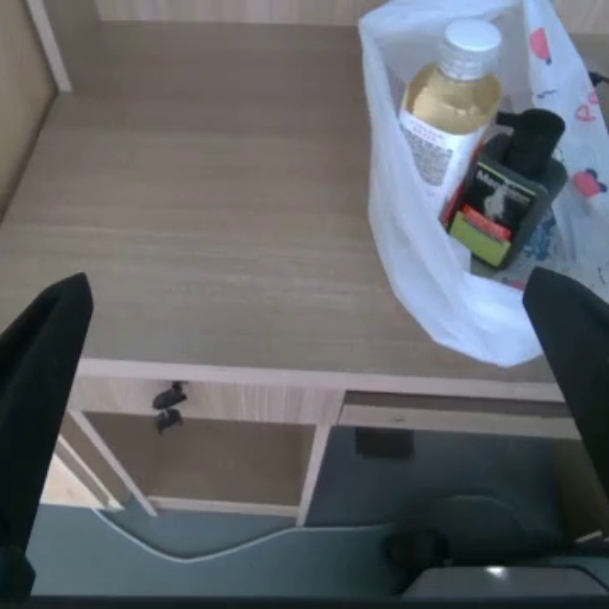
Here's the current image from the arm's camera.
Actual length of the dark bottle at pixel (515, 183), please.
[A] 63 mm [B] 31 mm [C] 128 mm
[C]
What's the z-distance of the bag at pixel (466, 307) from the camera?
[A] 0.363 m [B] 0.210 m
[A]
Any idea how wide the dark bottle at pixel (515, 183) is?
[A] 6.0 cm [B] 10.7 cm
[A]
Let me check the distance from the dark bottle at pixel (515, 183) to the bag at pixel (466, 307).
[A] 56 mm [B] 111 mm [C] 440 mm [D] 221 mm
[B]
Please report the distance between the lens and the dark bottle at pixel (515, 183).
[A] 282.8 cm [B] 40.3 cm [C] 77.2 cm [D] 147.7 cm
[B]
